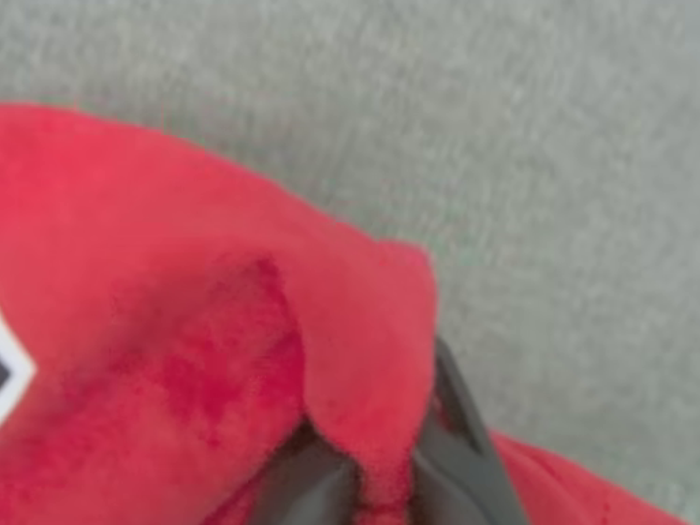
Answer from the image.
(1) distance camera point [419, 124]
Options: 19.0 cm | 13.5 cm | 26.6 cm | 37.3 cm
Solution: 13.5 cm
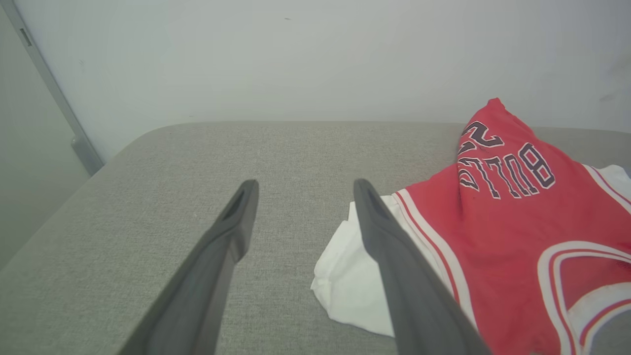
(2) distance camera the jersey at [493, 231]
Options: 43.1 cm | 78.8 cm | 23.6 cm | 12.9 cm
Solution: 23.6 cm
